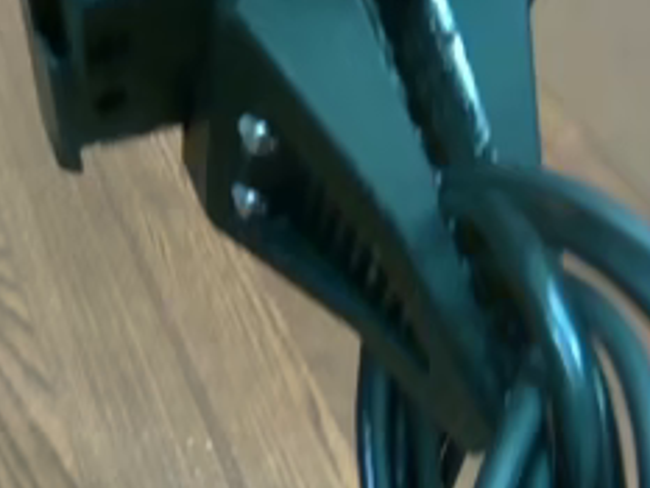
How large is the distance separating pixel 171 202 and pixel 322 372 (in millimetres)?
175

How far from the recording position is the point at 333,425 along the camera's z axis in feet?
1.859

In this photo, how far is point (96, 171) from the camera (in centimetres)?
66.9

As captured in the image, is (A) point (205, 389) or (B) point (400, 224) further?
(A) point (205, 389)

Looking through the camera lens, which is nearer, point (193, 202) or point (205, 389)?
point (205, 389)

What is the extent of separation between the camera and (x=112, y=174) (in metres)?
0.672

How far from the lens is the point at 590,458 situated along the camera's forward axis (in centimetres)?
10.5

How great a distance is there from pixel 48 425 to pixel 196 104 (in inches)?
15.03

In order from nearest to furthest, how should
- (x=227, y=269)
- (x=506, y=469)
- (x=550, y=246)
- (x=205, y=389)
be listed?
(x=506, y=469)
(x=550, y=246)
(x=205, y=389)
(x=227, y=269)

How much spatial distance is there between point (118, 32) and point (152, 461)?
1.323 ft

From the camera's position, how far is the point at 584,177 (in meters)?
0.845

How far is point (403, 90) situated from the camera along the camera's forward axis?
0.514ft

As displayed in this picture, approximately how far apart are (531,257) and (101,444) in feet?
1.396

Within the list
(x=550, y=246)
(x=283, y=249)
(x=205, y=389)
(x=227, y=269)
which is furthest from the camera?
(x=227, y=269)

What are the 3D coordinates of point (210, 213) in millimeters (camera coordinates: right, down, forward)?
(-24, -6, 185)

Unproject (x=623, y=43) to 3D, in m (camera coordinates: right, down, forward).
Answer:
(0.254, -0.173, 0.864)

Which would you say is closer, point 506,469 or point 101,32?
point 506,469

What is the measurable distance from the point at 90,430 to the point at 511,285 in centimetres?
42.8

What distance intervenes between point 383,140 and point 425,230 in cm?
1.5

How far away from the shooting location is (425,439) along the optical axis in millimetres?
155

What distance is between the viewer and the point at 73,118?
16.3 centimetres

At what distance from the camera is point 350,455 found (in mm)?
555

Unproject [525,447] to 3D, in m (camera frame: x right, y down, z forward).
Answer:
(0.022, 0.023, 0.107)
